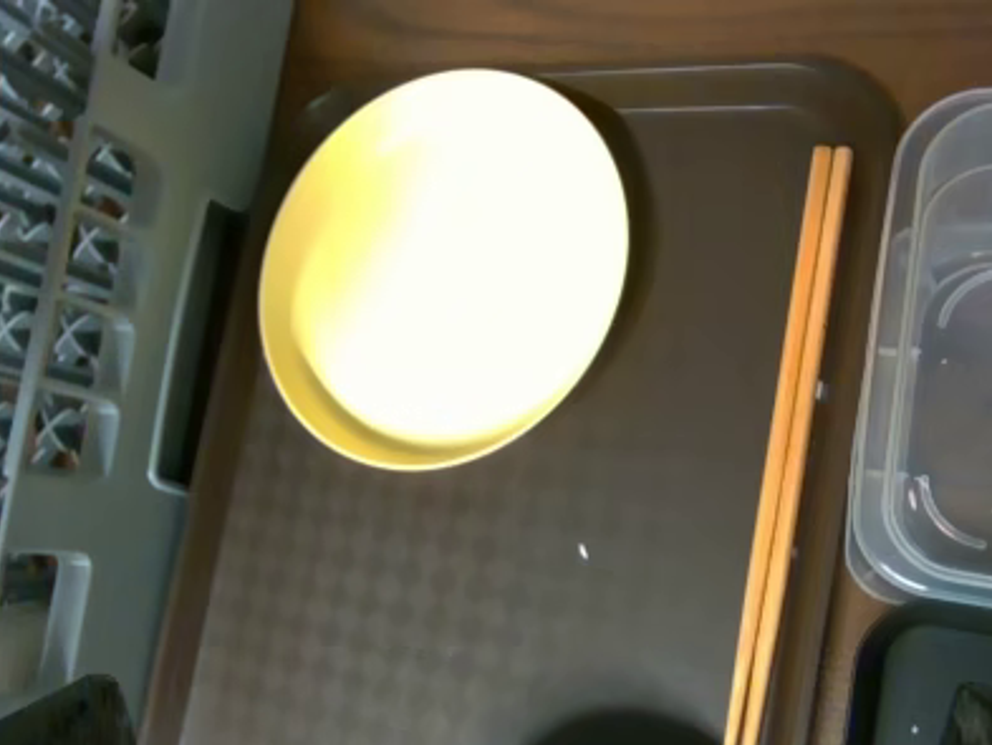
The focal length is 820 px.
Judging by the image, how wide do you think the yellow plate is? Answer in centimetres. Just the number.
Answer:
18.5
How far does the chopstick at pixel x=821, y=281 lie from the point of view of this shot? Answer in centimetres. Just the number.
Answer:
31.4
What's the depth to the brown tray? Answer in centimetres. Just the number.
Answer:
36.2
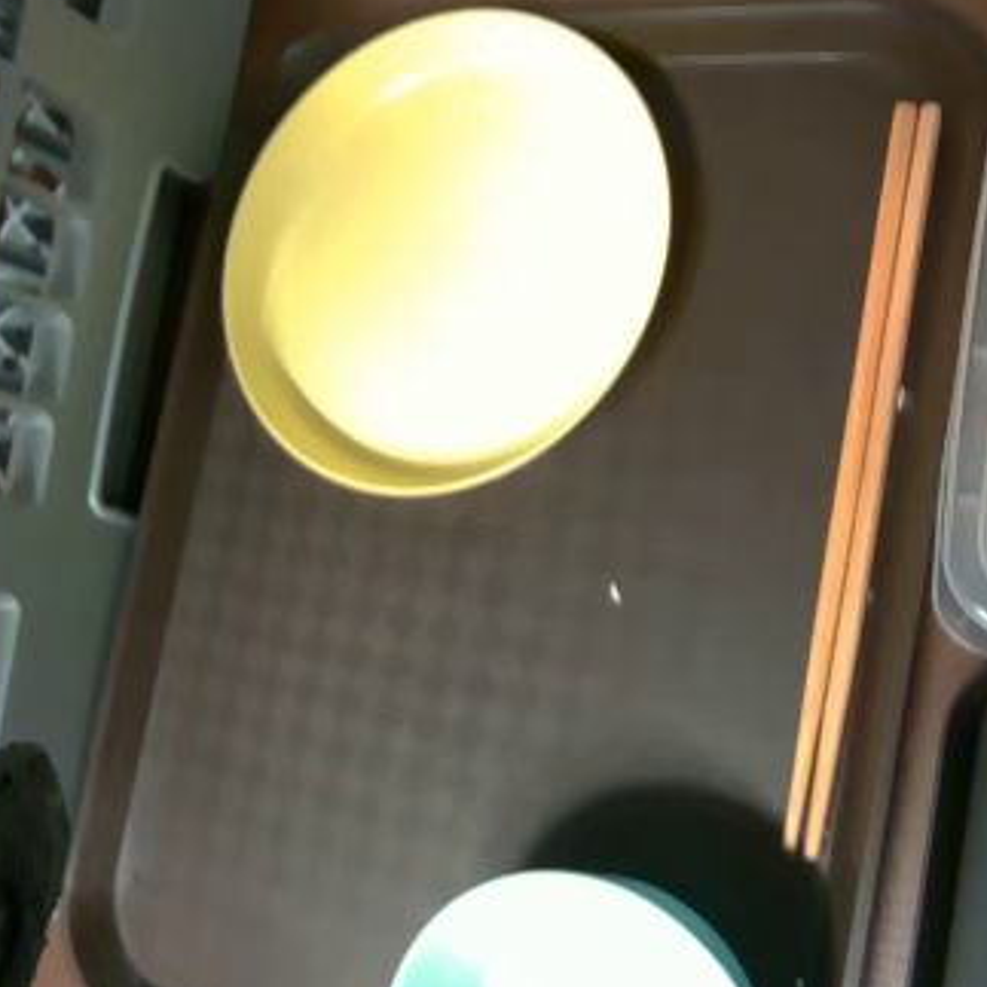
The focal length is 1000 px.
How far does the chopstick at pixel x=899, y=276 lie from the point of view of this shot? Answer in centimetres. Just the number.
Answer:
31.4
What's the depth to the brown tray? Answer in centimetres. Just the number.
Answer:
36.1
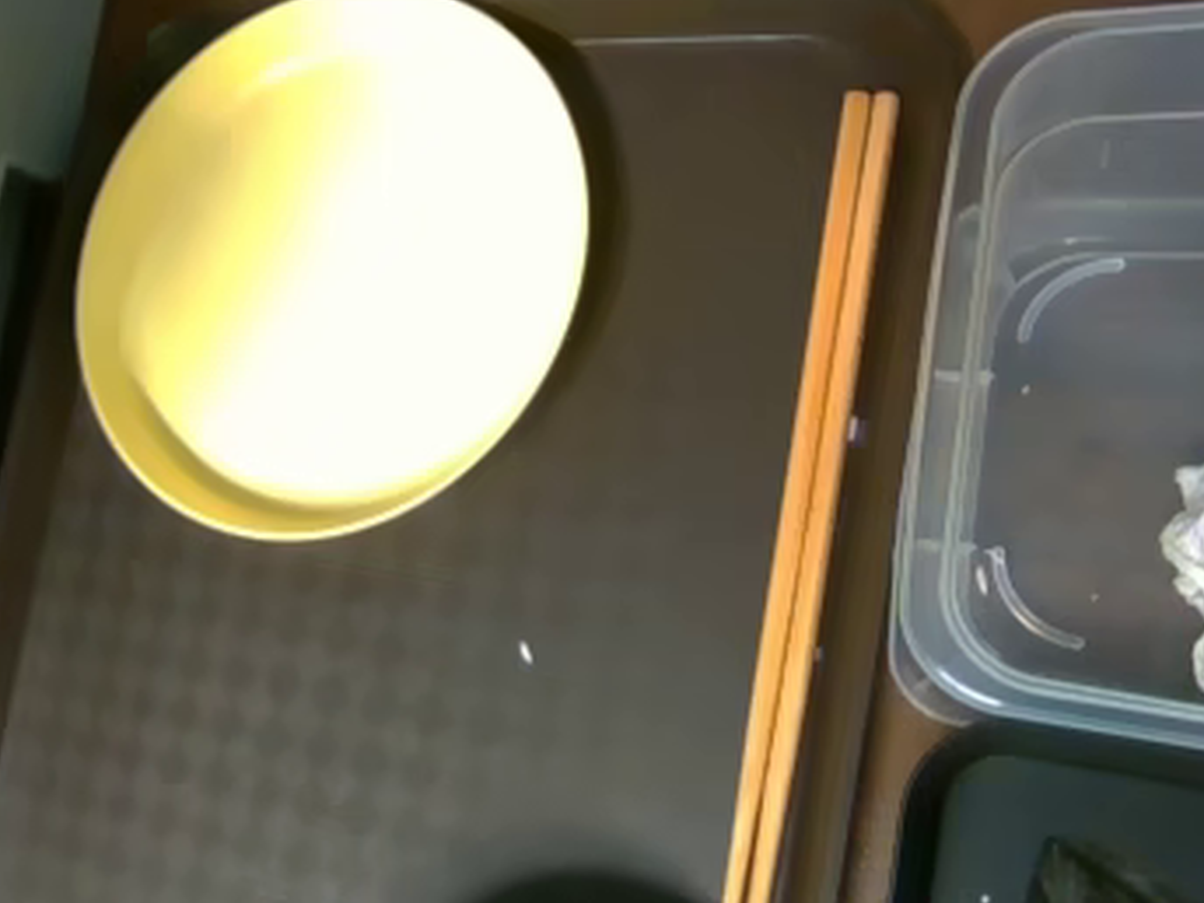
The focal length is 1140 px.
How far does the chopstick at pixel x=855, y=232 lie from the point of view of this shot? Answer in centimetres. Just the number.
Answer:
31.7
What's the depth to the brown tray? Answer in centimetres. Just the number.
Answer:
36.2
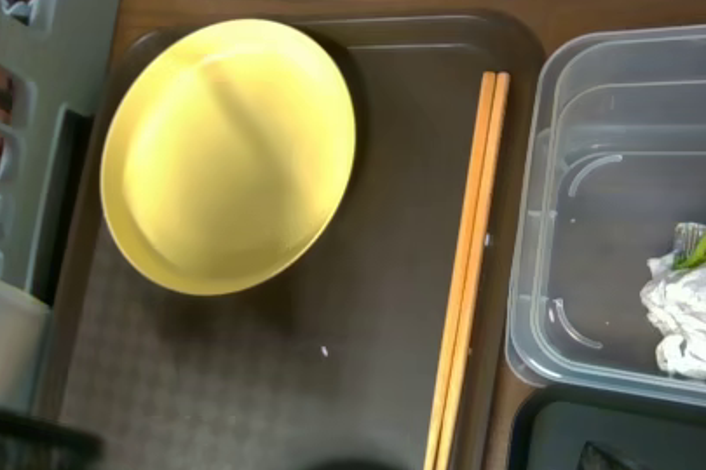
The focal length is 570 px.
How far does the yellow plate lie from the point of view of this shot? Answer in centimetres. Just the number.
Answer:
38.4
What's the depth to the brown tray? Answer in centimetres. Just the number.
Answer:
36.8
